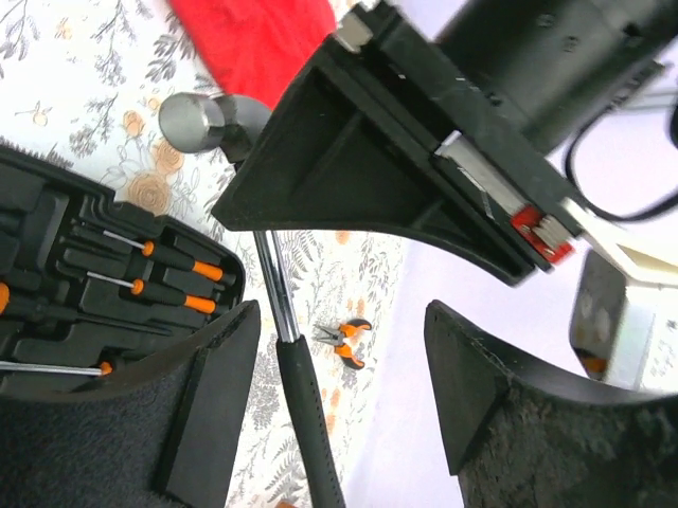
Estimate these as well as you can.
1. Can you tell me whether the point at 275,151 or the point at 364,430 is closer to the camera?
the point at 275,151
2. how far away is the point at 583,53 from the camera in this shot
0.114 metres
3. Would you say the point at 627,247 or the point at 52,374 is farther from the camera?
the point at 52,374
4. Compare the depth of the point at 313,481 and the point at 235,200. Which is farther?
the point at 313,481
5. Kindly provide the distance between the point at 52,374 and the point at 627,247.
0.310 metres
